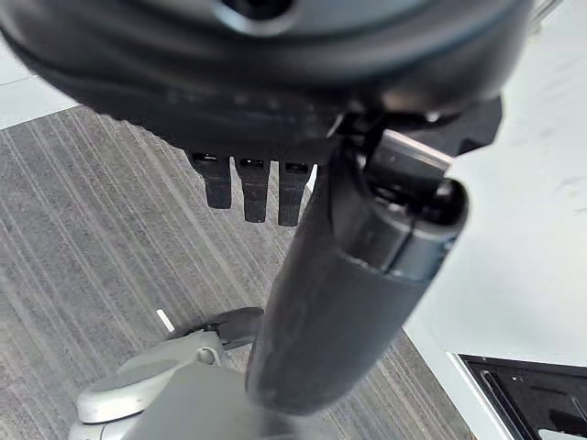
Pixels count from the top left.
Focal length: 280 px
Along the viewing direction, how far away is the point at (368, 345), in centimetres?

6.5 cm

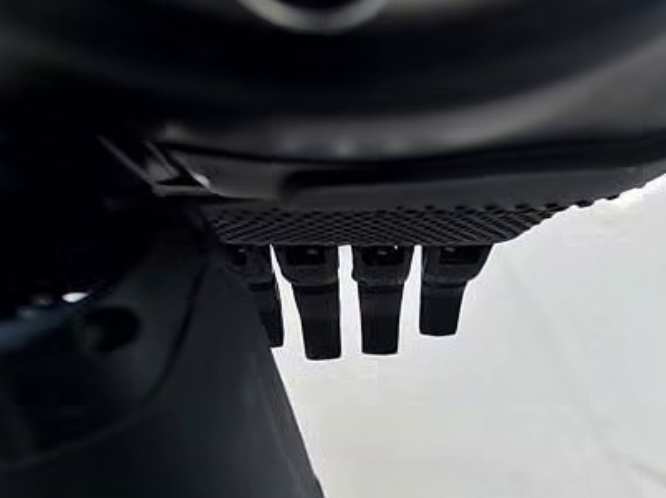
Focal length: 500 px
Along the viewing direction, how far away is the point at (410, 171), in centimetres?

6.4 cm

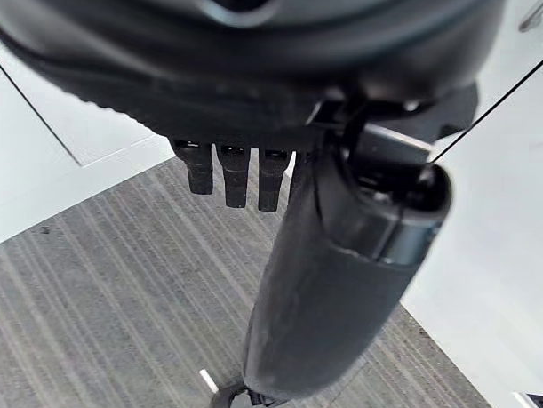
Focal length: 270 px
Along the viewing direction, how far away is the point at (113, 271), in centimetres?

58.9 cm

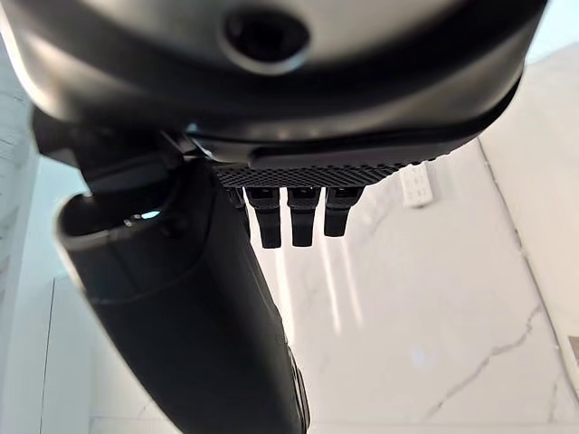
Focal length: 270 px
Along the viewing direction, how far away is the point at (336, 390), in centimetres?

65.4 cm

